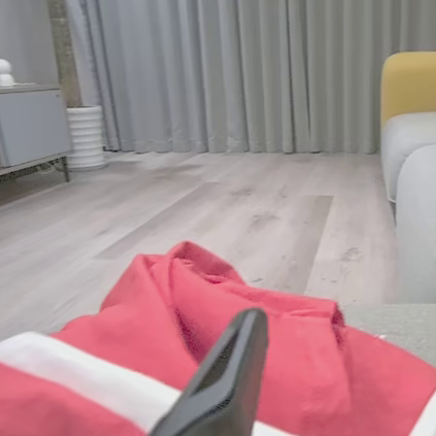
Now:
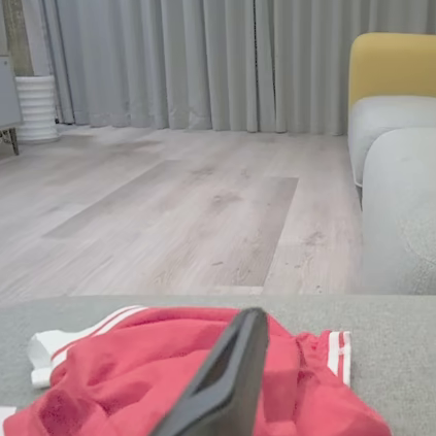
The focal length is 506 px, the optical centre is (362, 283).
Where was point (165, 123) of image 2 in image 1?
[205, 147]
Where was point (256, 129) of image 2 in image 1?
[291, 150]
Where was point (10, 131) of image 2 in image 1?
[62, 159]
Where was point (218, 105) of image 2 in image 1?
[254, 128]
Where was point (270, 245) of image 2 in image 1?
[307, 262]
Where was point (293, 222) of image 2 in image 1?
[329, 238]
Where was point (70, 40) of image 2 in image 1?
[116, 72]
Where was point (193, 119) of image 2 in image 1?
[231, 142]
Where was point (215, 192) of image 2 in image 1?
[254, 212]
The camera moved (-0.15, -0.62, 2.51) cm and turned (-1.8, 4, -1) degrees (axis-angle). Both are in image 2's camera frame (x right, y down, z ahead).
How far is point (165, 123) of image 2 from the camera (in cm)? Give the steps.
Match in image 1: (205, 147)
Lens distortion: small
With the camera's turn undone = (205, 147) rotated by (1.8, -4, 1) degrees = (166, 123)
Parallax in x = 166 − 165 = 1 px, too small to triangulate
Estimated depth ≈ 347.1 cm
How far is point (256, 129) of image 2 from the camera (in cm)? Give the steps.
Match in image 1: (291, 150)
Lens distortion: small
With the camera's turn undone = (291, 150) rotated by (1.8, -4, 1) degrees = (256, 130)
Parallax in y = 130 − 129 = 1 px, too small to triangulate
Estimated depth ≈ 351.8 cm
